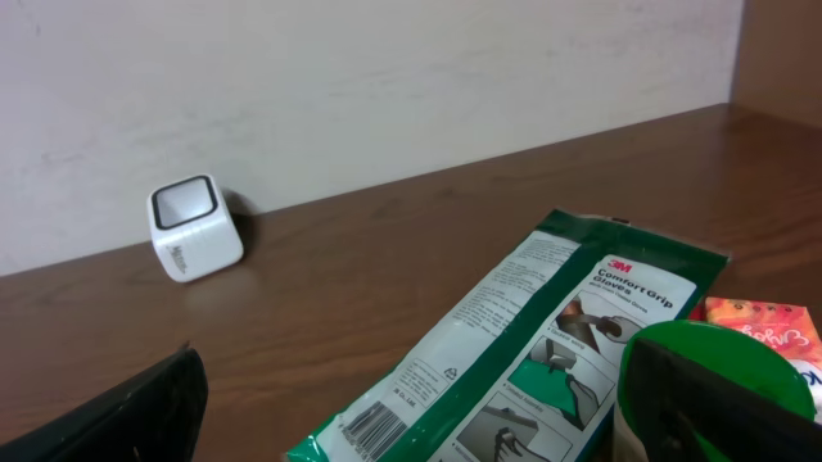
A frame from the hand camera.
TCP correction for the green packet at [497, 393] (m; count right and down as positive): (0.054, 0.124)
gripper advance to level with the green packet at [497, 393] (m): 0.116
